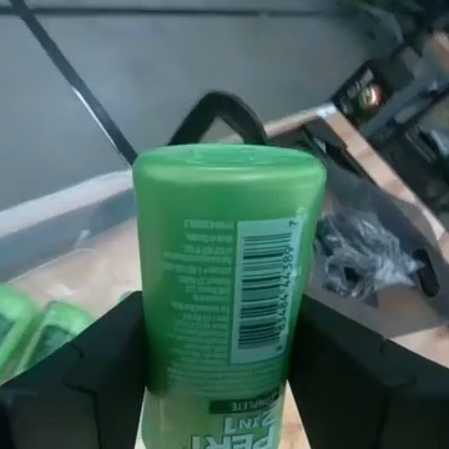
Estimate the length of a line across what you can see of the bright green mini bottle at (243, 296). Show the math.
True span ≈ 3.2 cm
Edges: (144, 296), (299, 296)
Apparent span = 299 − 144 = 155 px
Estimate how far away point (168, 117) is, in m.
1.891
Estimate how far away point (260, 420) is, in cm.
8.8
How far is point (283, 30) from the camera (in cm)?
302.9
